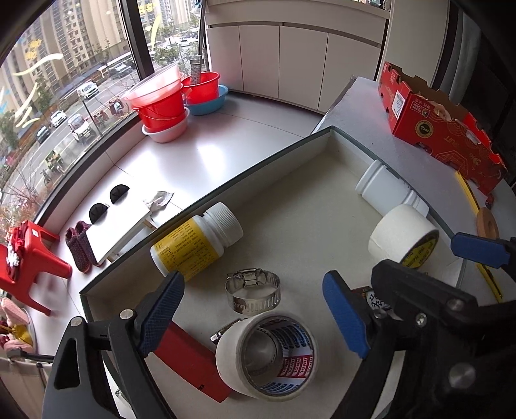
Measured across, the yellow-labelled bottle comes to 3 cm.
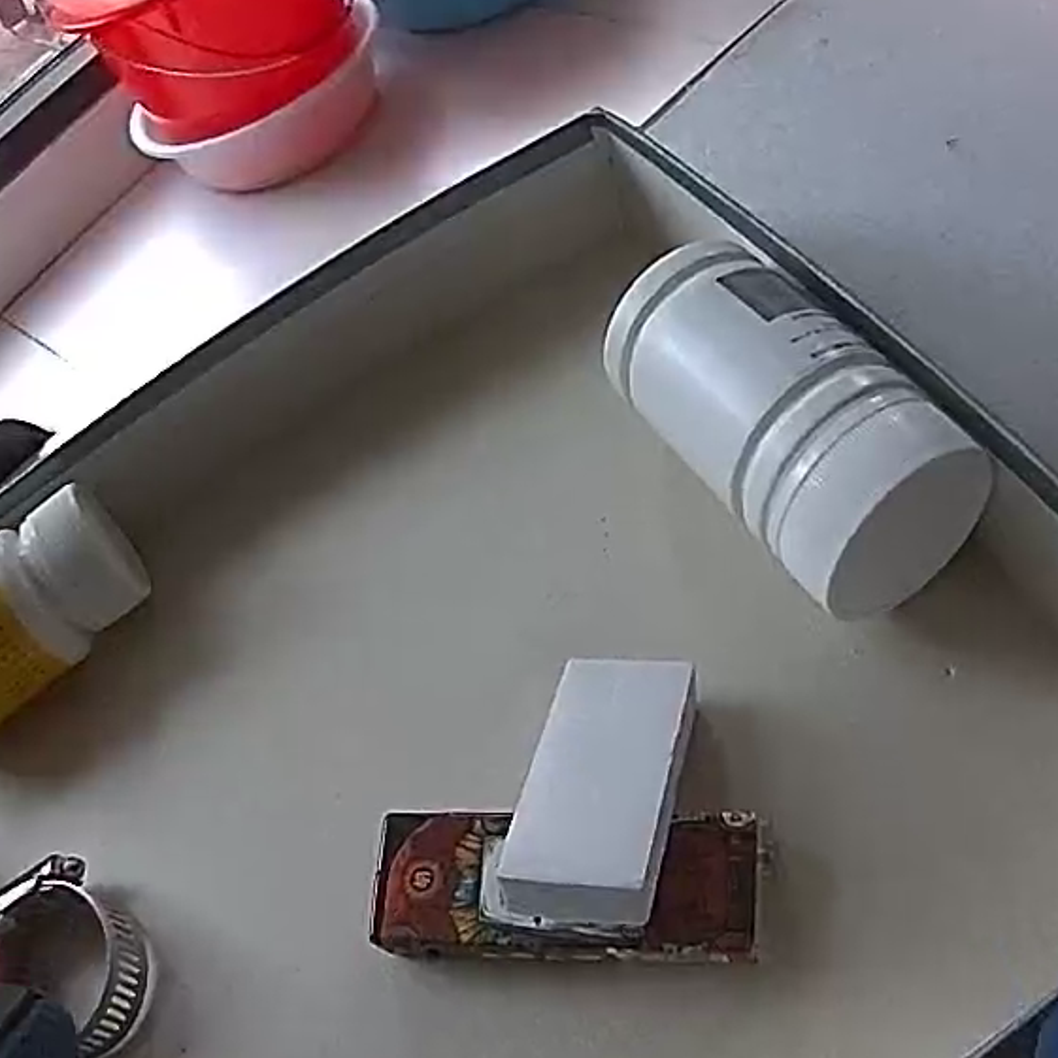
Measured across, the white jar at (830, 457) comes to 4 cm.
